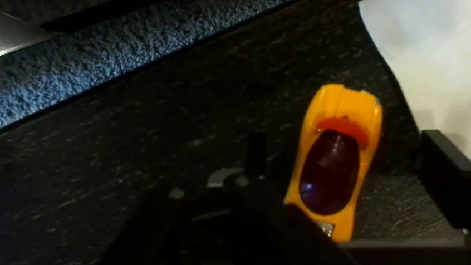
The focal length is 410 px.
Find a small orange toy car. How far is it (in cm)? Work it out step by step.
Location: (341, 131)
Opposite edges: (298, 151), (367, 170)
Size in pixels = √((367 − 298)² + (170 − 151)²) = 72 px
Real size ≈ 2.8 cm
Distance = focal length × real size ÷ size in pixels = 410 × 2.8 ÷ 72 = 15.9 cm
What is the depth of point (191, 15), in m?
0.58
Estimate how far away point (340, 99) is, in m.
0.16
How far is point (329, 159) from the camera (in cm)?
15.4
